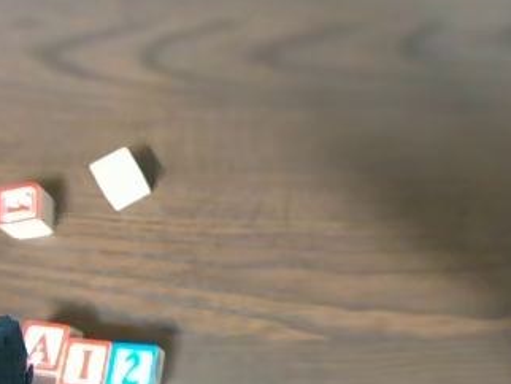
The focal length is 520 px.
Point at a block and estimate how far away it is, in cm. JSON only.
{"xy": [24, 205], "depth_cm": 37.3}
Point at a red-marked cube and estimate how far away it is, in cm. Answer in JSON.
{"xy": [84, 372], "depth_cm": 32.4}
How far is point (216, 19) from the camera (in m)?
0.49
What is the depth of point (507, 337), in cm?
36.3
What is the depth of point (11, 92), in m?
0.45
